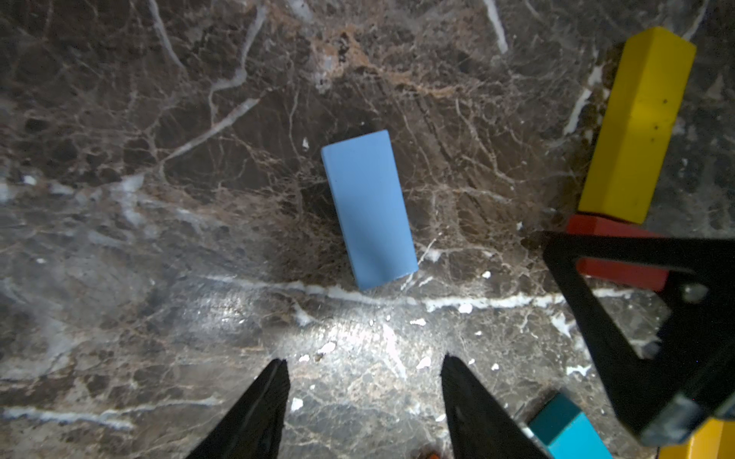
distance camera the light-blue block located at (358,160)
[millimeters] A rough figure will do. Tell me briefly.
Its depth is about 107 millimetres.
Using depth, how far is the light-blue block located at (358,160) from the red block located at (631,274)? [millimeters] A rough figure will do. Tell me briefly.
About 161 millimetres, straight-line.
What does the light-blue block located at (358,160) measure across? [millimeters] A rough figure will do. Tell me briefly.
Maybe 29 millimetres.
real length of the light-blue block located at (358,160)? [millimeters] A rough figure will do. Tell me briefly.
Best guess, 60 millimetres.
